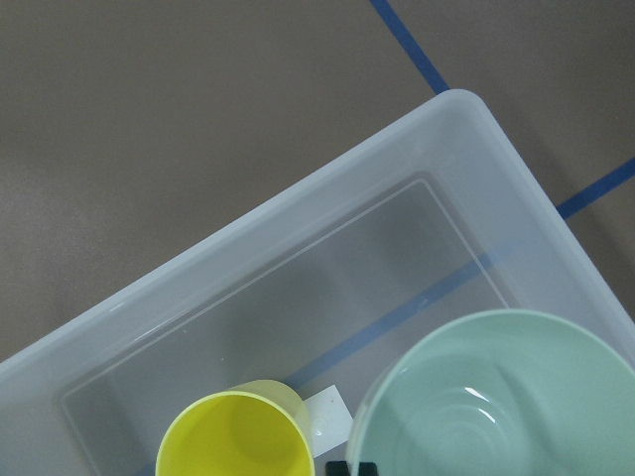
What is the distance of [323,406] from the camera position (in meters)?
0.301

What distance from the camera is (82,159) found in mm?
334

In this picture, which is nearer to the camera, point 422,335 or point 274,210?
point 274,210

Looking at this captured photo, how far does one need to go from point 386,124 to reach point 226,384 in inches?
8.14

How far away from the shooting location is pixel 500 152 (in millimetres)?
216

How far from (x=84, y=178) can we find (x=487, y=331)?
287 millimetres

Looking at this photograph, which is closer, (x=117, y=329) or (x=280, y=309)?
(x=117, y=329)

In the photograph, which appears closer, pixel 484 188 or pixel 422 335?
pixel 484 188

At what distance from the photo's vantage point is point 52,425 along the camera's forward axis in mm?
313

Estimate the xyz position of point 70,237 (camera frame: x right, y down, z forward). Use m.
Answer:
(-0.176, -0.002, 0.328)

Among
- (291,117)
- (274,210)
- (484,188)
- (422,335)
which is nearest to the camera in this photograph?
(274,210)

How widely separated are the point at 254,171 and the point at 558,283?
0.659 ft

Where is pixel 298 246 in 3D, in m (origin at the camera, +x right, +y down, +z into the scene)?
(-0.013, 0.004, 0.313)

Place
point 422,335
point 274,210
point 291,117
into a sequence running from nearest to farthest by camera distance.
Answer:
point 274,210 < point 422,335 < point 291,117

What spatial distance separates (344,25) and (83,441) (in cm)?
34.0

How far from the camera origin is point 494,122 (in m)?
0.212

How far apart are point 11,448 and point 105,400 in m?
0.072

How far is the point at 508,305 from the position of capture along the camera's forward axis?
0.298 metres

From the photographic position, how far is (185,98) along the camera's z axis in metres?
0.332

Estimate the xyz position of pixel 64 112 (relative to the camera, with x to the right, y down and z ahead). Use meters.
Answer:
(-0.186, -0.094, 0.339)

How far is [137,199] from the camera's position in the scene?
1.073ft

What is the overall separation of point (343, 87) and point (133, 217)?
174mm

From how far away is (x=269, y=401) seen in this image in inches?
8.94
